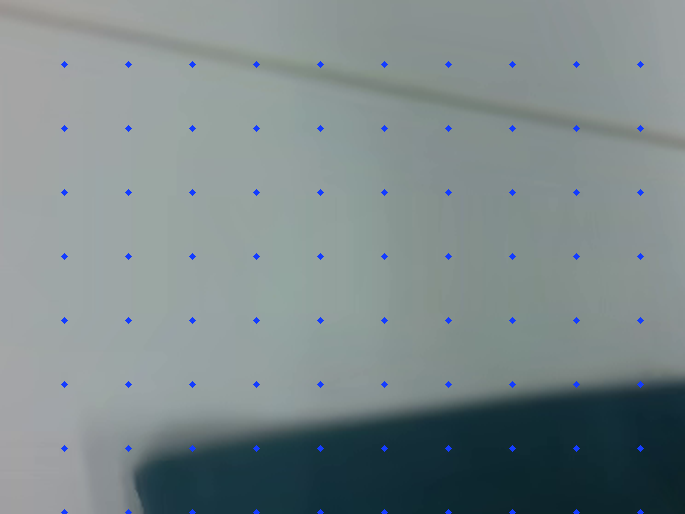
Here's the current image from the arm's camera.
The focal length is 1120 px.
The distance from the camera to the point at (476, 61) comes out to 373 millimetres.
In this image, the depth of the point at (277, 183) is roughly 318 millimetres.
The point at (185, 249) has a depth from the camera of 296 millimetres.
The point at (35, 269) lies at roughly 276 millimetres from the camera.
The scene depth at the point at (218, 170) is 311 millimetres.
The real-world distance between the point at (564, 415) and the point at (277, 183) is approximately 106 millimetres.
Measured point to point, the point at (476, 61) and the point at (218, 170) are 107 millimetres apart.
